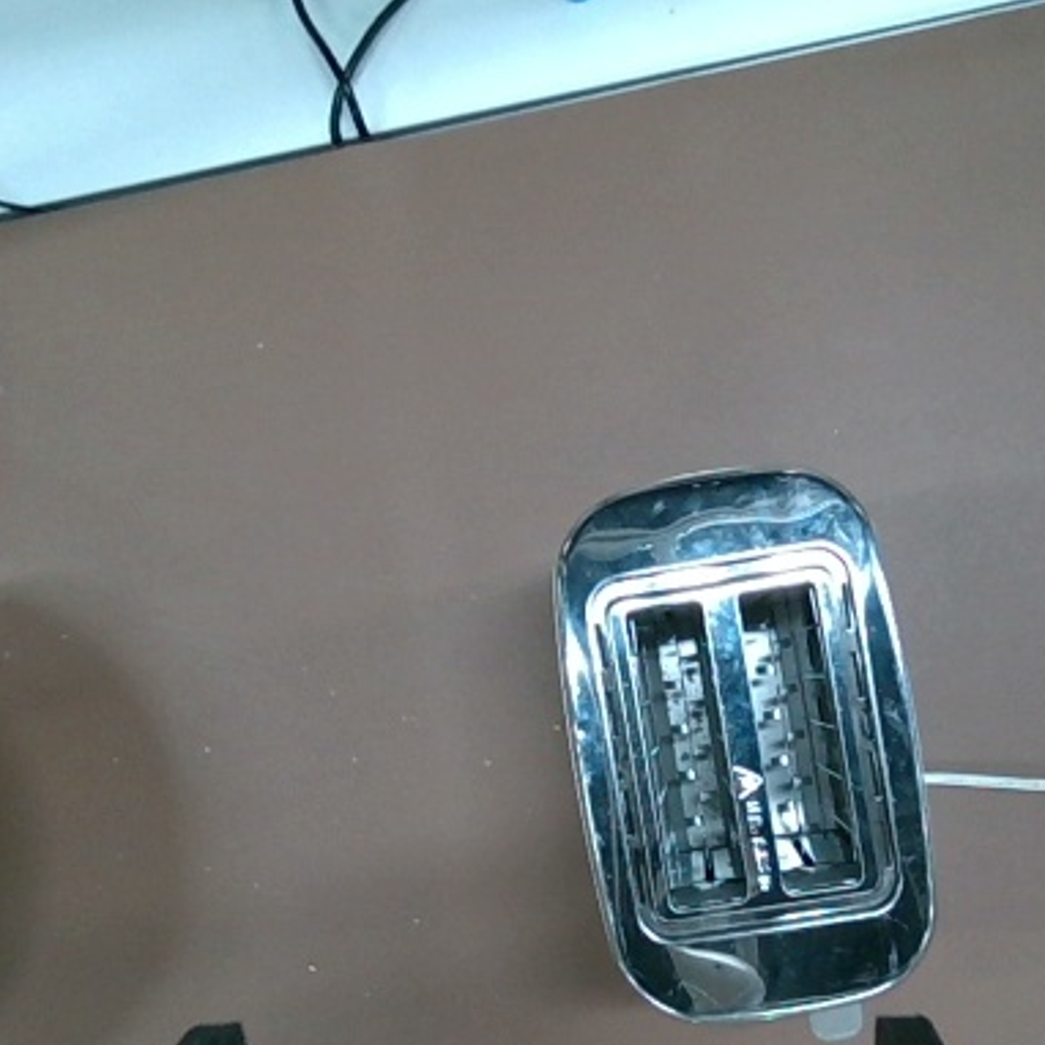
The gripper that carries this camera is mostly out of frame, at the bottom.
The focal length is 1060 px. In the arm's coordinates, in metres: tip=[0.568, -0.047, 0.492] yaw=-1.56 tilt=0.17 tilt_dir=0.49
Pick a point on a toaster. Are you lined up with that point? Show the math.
Toaster: at (742, 745)
Where the gripper would land: (659, 807)
Gap right in the image ≈ 0.038 m
Gap up in the image ≈ 0.029 m
Image right, in the arm's axes = (cos(yaw), sin(yaw)) = (cos(-1.56), sin(-1.56)) = (0.011, -1.000)
Image up, in the arm's axes = (-sin(yaw), cos(yaw)) = (1.000, 0.011)
Move = gap right · image right + gap up · image up = 0.038 · (0.011, -1.000) + 0.029 · (1.000, 0.011) = (0.029, -0.038) m
New position = tip + move = (0.568, -0.047) + (0.029, -0.038) = (0.597, -0.085) m
Distance to move = √(0.029² + (-0.038)²) = 0.048 m
Lined up (within 0.02 m)? 0.048 ≥ 0.02, so no
